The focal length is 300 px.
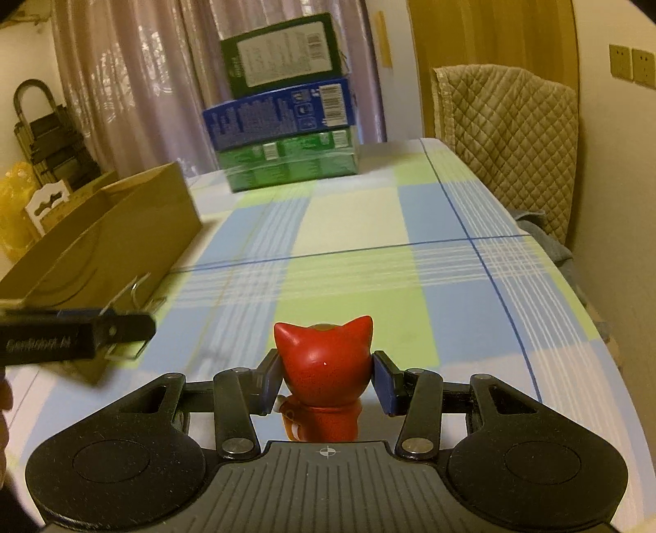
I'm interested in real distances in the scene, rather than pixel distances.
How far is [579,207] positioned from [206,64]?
5.452ft

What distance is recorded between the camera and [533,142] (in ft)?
1.92

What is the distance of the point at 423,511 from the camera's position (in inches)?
1.55

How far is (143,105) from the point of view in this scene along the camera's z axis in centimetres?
130.3

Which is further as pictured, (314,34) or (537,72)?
(537,72)

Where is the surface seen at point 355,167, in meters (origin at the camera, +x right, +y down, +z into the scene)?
(0.053, -0.217, 0.546)

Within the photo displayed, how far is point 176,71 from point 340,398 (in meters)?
1.79

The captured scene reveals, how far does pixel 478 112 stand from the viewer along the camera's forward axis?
0.57 m

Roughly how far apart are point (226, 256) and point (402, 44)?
0.73 m

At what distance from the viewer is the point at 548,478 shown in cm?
3.9

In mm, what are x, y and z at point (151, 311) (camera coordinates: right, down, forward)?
(-229, 36, 352)

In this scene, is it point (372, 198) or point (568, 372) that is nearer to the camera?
point (568, 372)

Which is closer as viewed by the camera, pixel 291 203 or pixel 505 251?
pixel 505 251

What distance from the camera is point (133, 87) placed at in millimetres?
1218

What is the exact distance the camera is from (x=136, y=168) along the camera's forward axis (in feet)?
5.12

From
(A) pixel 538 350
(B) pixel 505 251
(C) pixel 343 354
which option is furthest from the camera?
(B) pixel 505 251

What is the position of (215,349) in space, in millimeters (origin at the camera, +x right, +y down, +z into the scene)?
(-109, 65, 284)

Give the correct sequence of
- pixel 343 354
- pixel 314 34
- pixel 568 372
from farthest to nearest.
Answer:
pixel 314 34 → pixel 568 372 → pixel 343 354

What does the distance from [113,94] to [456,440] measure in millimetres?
2103

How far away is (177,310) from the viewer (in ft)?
1.12

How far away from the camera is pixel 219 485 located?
45mm

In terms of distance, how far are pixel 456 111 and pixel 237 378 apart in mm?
721

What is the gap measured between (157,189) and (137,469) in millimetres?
437
